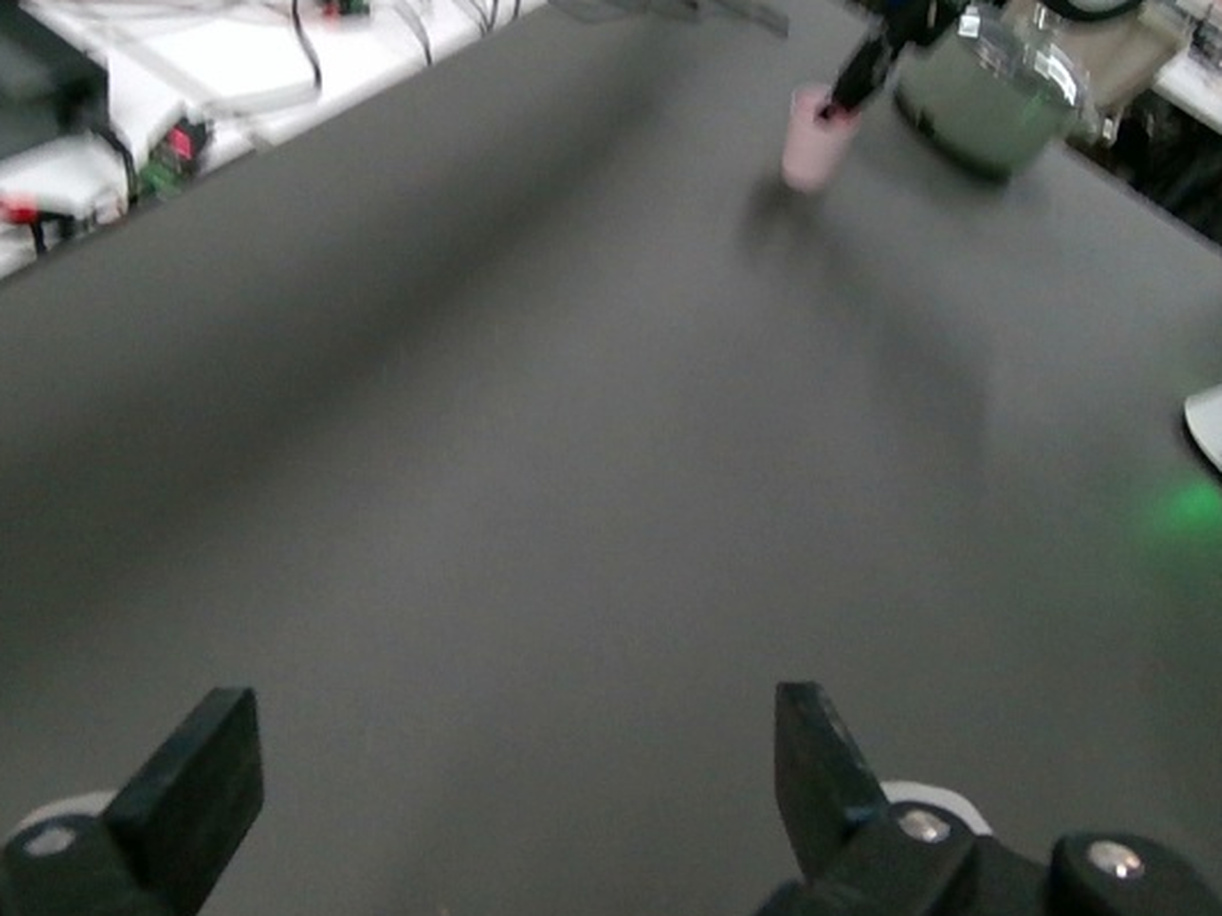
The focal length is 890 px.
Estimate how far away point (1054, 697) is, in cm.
67.4
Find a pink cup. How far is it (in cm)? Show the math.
Position in the image: (821, 140)
Endpoints: (788, 134), (849, 145)
Size in pixels = √((849 - 788)² + (145 - 134)²) = 62 px
Real size ≈ 6.9 cm
Depth = focal length · real size / size in pixels = 890 · 6.9 / 62 = 99.0 cm
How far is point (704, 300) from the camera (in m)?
0.820
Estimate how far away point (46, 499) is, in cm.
46.9
